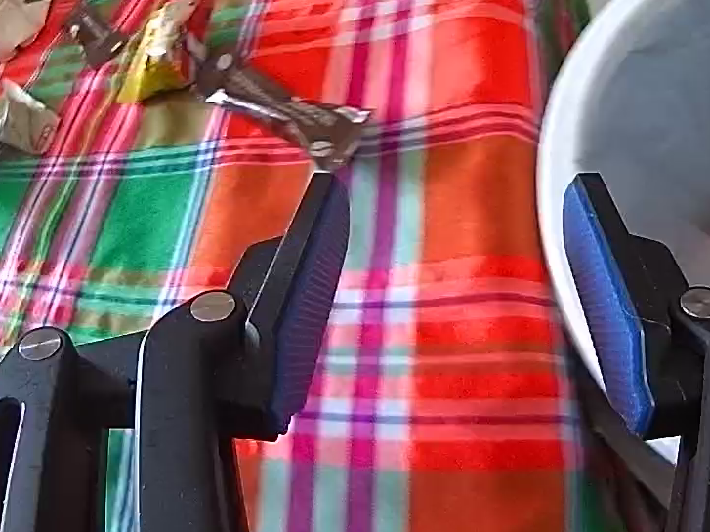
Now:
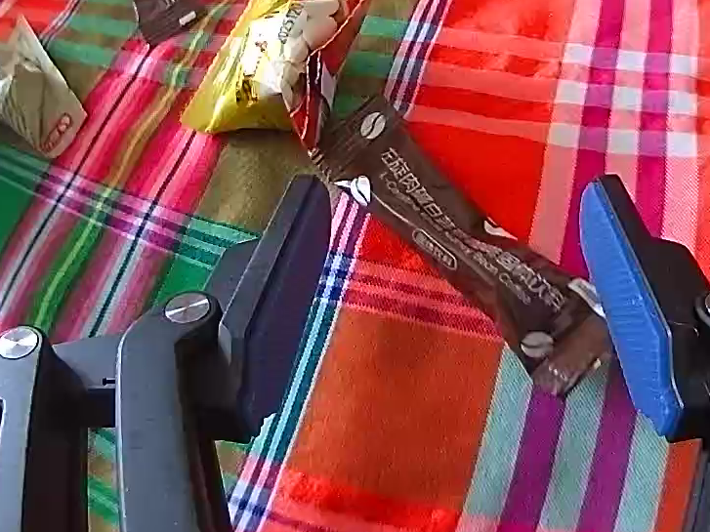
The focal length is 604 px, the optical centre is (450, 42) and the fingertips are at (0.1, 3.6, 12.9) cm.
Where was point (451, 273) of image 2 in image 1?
[271, 124]
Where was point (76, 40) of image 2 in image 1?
[48, 84]
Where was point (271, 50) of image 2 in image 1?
[157, 33]
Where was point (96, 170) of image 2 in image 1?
[70, 150]
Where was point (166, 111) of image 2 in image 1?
[110, 102]
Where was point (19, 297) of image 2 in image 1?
[26, 239]
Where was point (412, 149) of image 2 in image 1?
[252, 71]
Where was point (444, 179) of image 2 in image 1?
[271, 80]
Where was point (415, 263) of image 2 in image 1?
[256, 132]
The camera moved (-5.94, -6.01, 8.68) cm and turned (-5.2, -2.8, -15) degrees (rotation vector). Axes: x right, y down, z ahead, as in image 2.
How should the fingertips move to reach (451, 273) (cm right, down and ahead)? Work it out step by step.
Same point in image 1: (271, 124)
Lens distortion: small
With the camera's turn undone = (271, 124) rotated by (5.2, 2.8, 15) degrees = (295, 24)
Shift in y = 24 − 273 = -249 px
Pixels from centre = 24 − 42 = -18 px
Depth = (focal length × move down − pixels from centre × move ahead) ÷ shift = (604 × (-6.01) − (-18) × 8.68) ÷ (-249) = (-3630.04 − (-156.24)) ÷ (-249) = -3473.8 ÷ (-249) = 14.0 cm
Right of the camera ≈ 0.0 cm
Down from the camera ≈ 5.6 cm
From the fingertips = (right, down, depth) − fingertips = (0.0, 5.6, 14.0) − (0.1, 3.6, 12.9) = (-0.1, 2.0, 1.1) cm
Between the fingers? no
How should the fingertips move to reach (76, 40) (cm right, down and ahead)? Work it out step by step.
Same point in image 1: (48, 84)
Lens distortion: too large to triangulate
Depth ≈ 21.1 cm
Right of the camera ≈ -15.1 cm
Down from the camera ≈ -0.1 cm
From the fingertips = (right, down, depth) − fingertips = (-15.1, -0.1, 21.1) − (0.1, 3.6, 12.9) = (-15.2, -3.7, 8.2) cm
Between the fingers? no
